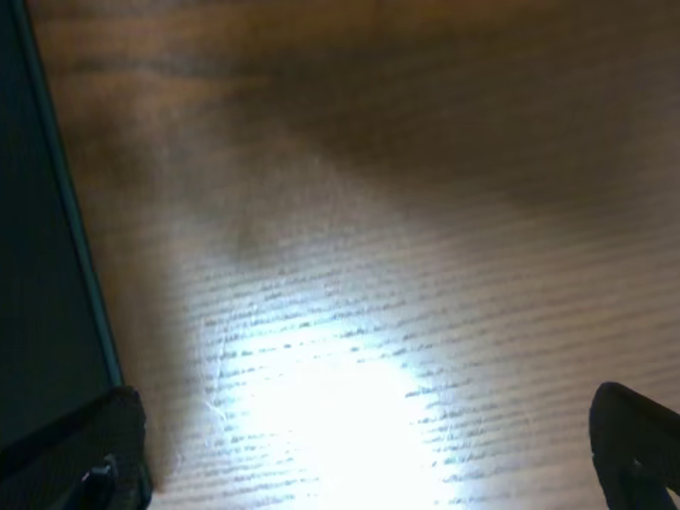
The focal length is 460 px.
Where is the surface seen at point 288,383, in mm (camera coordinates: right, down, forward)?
(-17, 44, 158)

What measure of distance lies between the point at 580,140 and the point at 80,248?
160 mm

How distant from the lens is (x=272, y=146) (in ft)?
0.465

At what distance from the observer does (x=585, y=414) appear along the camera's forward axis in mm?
155

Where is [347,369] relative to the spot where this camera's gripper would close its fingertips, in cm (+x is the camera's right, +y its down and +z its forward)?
(-0.1, 0.4, 6.1)

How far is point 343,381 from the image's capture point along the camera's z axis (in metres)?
0.157

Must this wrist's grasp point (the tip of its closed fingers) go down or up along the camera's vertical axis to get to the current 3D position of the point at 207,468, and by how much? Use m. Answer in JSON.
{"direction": "down", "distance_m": 0.042}

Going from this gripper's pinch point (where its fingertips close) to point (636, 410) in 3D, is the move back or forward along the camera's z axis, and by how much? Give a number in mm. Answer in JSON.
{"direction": "back", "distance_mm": 19}

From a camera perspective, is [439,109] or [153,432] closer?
[439,109]

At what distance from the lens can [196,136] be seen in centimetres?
14.2

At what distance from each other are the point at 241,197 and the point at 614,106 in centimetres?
11.7

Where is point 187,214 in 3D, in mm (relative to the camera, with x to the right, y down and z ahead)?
(-48, -13, 148)

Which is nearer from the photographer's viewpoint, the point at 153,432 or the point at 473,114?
the point at 473,114

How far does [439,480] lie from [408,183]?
0.107 m

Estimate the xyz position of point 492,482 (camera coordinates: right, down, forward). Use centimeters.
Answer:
(5.5, 8.2, 16.3)

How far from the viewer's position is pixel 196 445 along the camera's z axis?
165 mm

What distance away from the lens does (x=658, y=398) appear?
0.502 feet

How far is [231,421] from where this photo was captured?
0.533 feet

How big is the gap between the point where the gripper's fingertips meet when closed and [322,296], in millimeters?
61

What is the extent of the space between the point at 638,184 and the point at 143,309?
0.537ft

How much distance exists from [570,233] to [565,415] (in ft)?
0.212

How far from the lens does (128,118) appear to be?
0.142 metres

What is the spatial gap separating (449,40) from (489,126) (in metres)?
0.028

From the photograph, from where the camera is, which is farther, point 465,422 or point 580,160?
point 465,422

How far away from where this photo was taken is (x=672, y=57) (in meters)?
0.130
